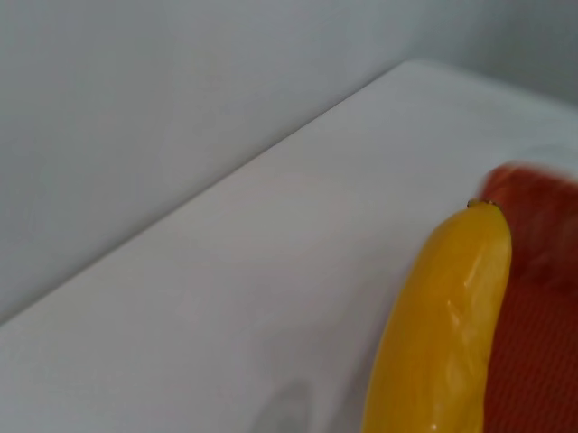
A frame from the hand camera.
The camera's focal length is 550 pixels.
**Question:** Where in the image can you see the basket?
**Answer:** x=542, y=271

